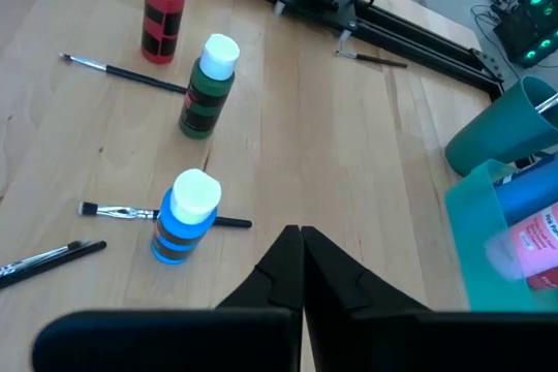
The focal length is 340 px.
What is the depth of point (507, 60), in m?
2.97
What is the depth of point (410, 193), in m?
0.40
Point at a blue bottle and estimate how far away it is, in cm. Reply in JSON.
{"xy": [188, 216], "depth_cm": 18.6}
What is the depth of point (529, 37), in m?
2.88
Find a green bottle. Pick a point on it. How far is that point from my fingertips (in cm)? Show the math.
Where the fingertips would meet: at (303, 241), depth ~ 10.9 cm
Green bottle: at (209, 87), depth ~ 26.1 cm
Forward = object depth - fingertip depth = 26.1 - 10.9 = 15.2 cm
Right of the fingertips ~ -5.9 cm
Down from the fingertips ~ -9.4 cm
Straight-line distance = sqrt(forward**2 + right**2 + down**2) = sqrt(15.2**2 + (-5.9)**2 + (-9.4)**2) = 18.8 cm
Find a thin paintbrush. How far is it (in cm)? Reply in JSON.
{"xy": [119, 213], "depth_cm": 26.0}
